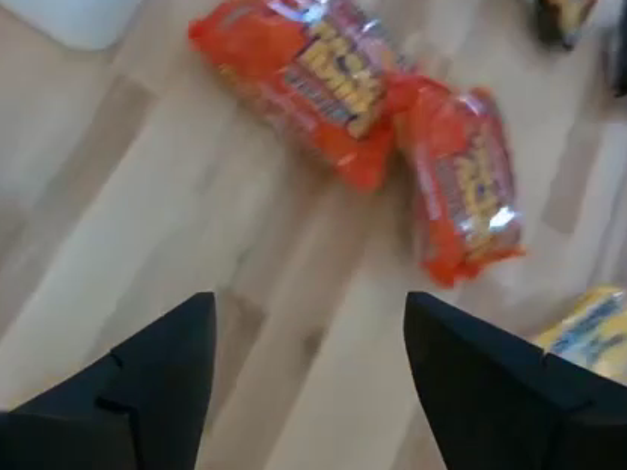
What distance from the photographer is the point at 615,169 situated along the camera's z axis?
1.631 ft

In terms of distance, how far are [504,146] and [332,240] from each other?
0.141m

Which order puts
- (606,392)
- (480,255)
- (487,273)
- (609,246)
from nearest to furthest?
1. (606,392)
2. (480,255)
3. (487,273)
4. (609,246)

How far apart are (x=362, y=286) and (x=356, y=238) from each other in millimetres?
35

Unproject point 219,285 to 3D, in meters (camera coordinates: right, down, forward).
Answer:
(-0.061, 0.032, 0.310)

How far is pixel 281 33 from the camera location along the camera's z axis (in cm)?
29.7

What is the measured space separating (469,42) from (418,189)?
0.187m

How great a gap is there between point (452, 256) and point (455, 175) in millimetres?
56

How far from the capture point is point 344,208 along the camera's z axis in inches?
14.10

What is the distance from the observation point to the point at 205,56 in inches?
12.80

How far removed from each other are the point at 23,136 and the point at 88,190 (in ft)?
0.156

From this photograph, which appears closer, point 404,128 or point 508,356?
point 508,356

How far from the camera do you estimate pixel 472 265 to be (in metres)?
0.360

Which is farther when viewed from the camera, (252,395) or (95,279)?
(252,395)

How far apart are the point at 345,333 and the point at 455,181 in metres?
0.127

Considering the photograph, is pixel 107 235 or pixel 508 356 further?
pixel 107 235

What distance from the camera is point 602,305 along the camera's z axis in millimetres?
413

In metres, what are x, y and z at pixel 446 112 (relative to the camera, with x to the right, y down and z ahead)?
(0.089, -0.083, 0.340)

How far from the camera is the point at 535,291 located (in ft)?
1.410

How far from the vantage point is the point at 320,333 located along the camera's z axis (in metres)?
0.337

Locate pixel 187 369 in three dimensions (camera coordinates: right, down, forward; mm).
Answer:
(-21, 23, 81)

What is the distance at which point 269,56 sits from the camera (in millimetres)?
295

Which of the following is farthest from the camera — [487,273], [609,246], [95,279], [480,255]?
[609,246]
